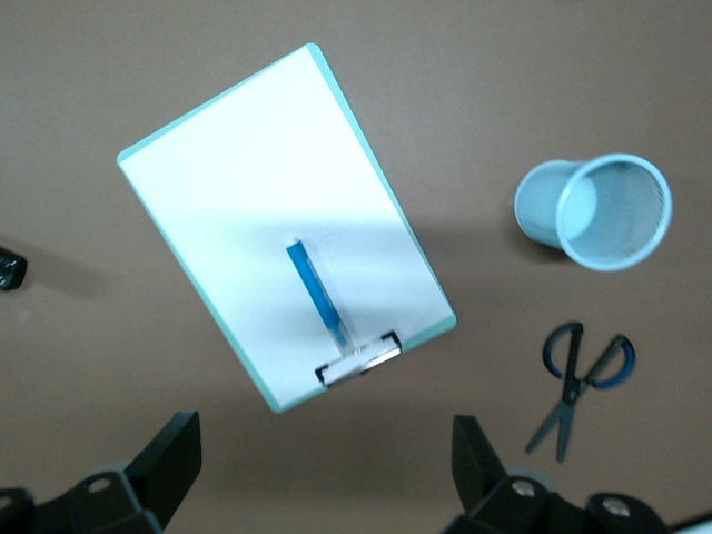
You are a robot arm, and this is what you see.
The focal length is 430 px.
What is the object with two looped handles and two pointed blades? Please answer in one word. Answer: Scissors
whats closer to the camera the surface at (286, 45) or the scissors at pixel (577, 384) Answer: the surface at (286, 45)
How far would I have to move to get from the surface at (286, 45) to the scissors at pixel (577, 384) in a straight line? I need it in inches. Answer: 17.9 inches
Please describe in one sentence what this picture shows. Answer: The picture shows a clipboard holding white paper with a blue pen or marker lying on it, a light blue mesh cup, and a pair of scissors on a brownish surface, with parts of black grippers visible at the bottom edge.
